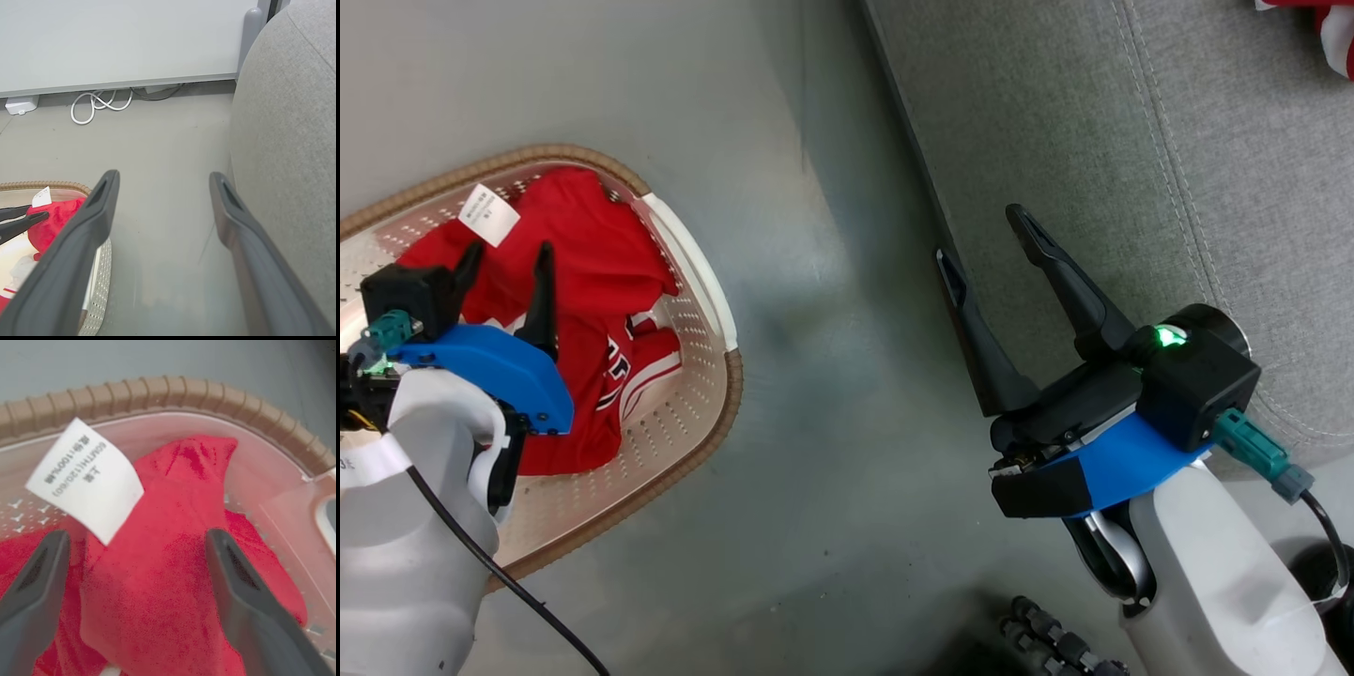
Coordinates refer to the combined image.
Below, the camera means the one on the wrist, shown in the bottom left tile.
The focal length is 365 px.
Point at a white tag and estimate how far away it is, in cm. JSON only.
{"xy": [86, 476], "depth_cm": 10.1}
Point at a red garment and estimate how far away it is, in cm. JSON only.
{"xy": [151, 607], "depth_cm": 10.6}
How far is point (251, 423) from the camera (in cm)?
13.6
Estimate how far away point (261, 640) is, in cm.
6.8
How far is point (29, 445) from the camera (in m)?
0.113
